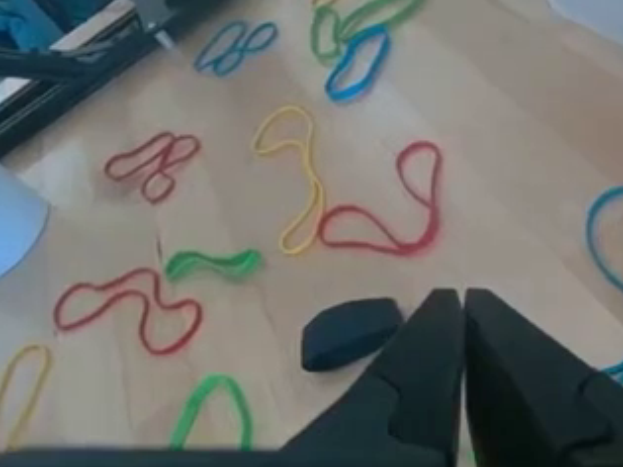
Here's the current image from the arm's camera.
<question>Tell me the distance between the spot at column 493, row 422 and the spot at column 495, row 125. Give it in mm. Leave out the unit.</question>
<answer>301</answer>
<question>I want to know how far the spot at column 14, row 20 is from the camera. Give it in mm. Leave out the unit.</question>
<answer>2182</answer>
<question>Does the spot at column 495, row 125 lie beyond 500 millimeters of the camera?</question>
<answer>no</answer>
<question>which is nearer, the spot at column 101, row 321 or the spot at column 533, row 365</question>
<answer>spot at column 533, row 365</answer>
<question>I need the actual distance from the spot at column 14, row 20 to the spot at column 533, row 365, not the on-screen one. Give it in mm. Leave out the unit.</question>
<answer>2421</answer>
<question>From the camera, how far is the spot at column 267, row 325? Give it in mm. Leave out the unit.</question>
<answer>361</answer>
